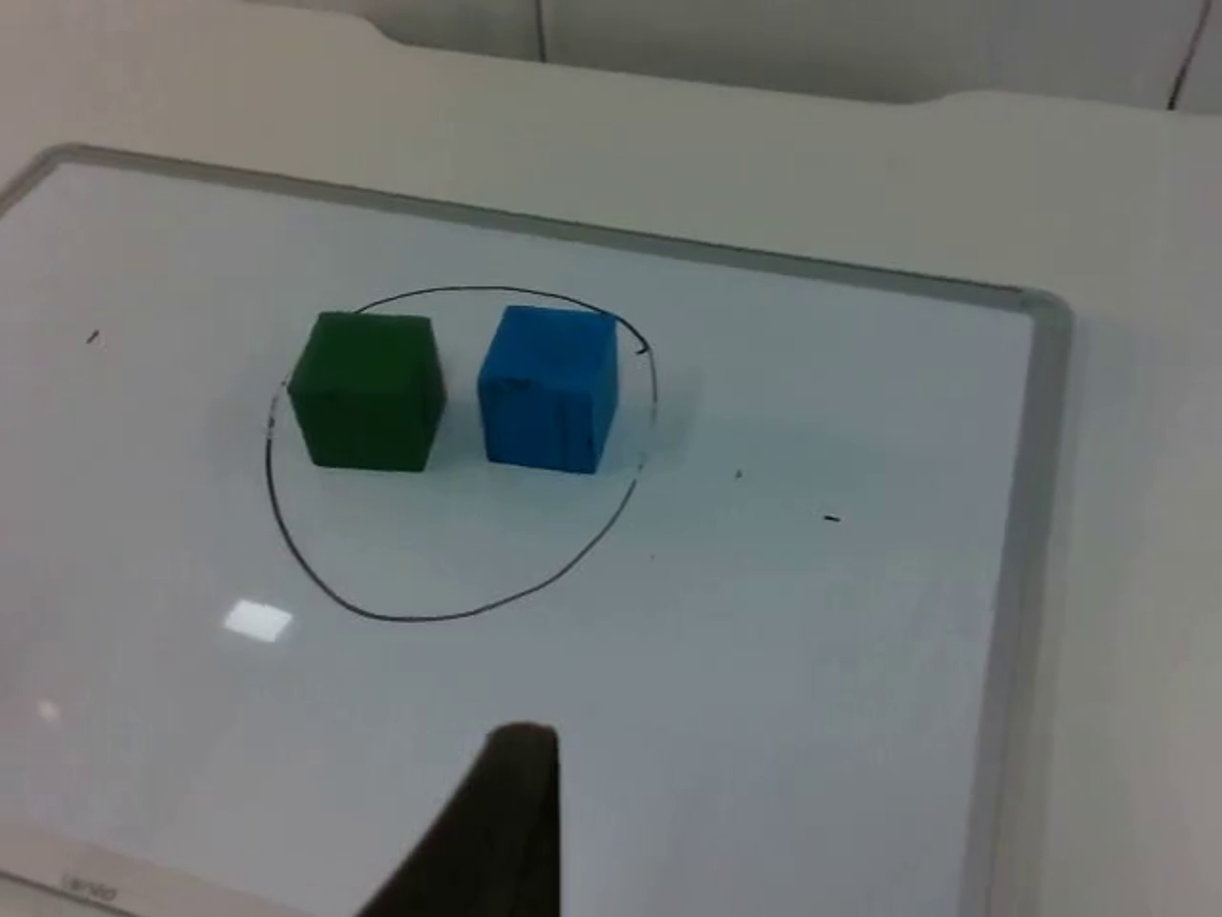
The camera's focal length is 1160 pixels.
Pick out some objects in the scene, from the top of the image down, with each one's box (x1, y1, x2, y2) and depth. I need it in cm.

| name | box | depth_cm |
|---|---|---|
| whiteboard | [0, 155, 1065, 917] | 43.6 |
| blue cube | [477, 306, 619, 474] | 47.6 |
| green cube | [288, 313, 445, 472] | 47.8 |

